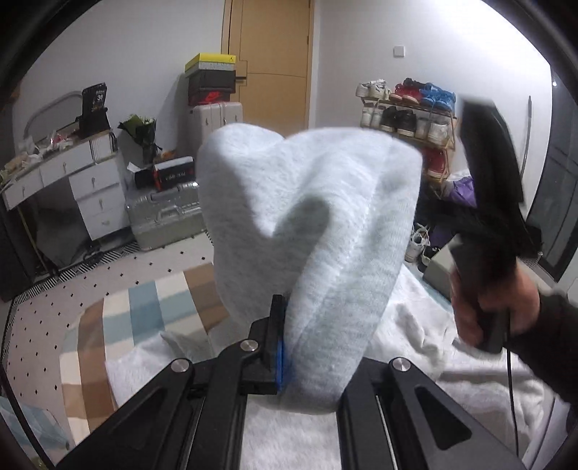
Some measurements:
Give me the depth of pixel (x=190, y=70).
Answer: The camera is 921 millimeters from pixel (x=190, y=70).
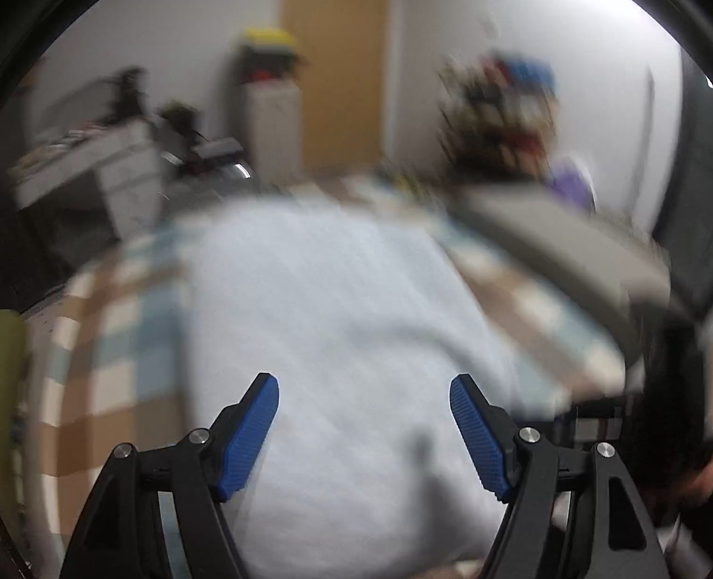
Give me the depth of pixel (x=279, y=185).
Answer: The camera is 1421 millimeters from pixel (x=279, y=185).
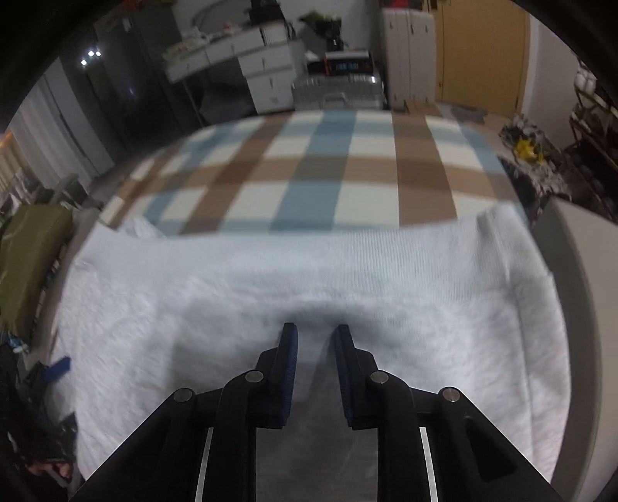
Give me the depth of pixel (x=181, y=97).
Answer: The camera is 1251 millimeters from pixel (x=181, y=97).
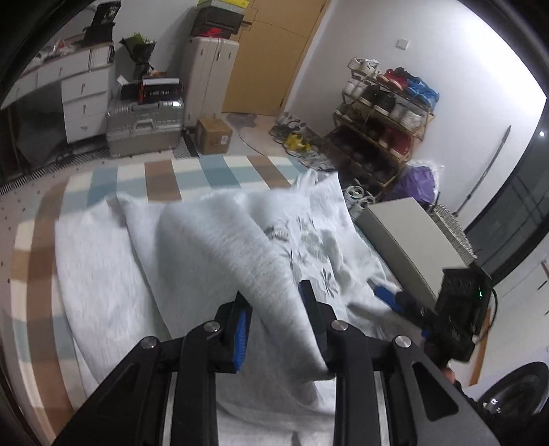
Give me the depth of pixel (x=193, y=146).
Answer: The camera is 1249 millimeters from pixel (x=193, y=146).
